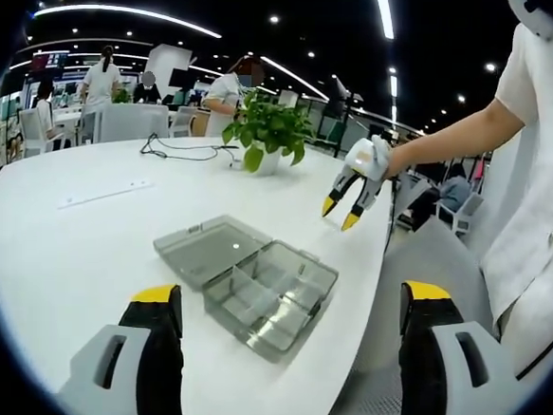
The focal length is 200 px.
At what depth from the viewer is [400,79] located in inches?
122.82

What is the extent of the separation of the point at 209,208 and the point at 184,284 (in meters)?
0.227

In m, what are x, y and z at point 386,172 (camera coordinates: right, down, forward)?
(0.217, -0.068, 0.349)

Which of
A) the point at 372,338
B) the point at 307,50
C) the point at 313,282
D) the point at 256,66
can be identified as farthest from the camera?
the point at 307,50

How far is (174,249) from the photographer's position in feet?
0.854

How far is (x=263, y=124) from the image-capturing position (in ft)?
2.162

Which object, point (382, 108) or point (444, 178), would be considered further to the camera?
point (382, 108)

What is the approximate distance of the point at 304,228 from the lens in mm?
472

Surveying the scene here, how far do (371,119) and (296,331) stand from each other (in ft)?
18.869

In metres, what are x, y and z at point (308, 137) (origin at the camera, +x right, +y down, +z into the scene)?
(0.119, -0.262, 0.707)

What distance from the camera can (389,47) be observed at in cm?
226.8

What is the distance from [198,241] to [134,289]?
13.1 centimetres

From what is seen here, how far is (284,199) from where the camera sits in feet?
1.966

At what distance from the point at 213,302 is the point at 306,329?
0.126 metres

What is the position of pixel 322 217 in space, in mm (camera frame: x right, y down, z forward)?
(126, 29, 546)

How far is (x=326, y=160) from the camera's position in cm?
149.7

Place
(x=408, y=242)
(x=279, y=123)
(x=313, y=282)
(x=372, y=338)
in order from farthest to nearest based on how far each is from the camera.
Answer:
(x=279, y=123) > (x=408, y=242) > (x=313, y=282) > (x=372, y=338)

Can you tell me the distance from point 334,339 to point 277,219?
1.013 ft

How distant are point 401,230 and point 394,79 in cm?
345.3

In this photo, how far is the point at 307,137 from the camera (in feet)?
2.307

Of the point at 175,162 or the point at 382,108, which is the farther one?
the point at 382,108

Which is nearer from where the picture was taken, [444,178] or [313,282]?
[313,282]

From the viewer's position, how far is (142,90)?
2618 mm
